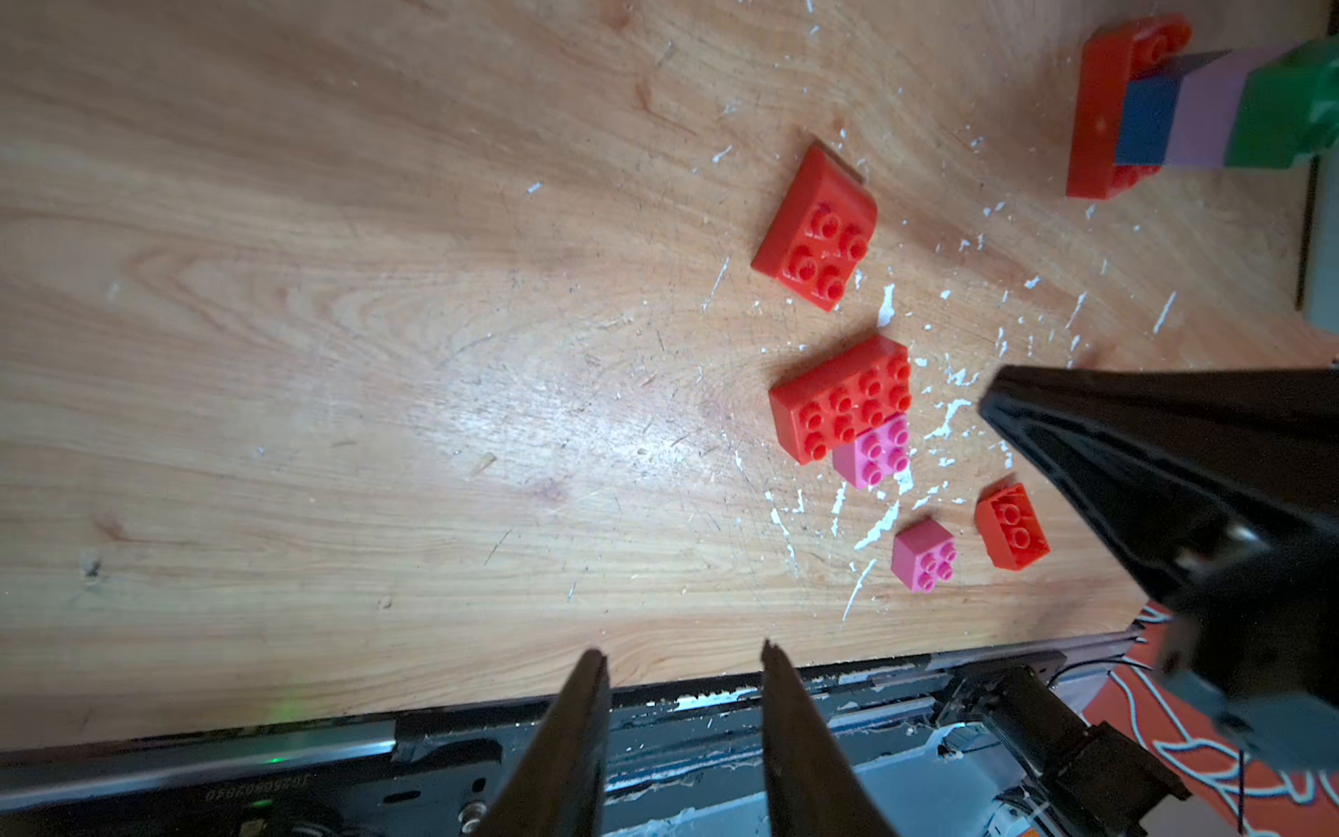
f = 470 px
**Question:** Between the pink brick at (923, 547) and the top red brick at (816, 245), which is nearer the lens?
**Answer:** top red brick

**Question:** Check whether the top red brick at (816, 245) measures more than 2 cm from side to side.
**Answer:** yes

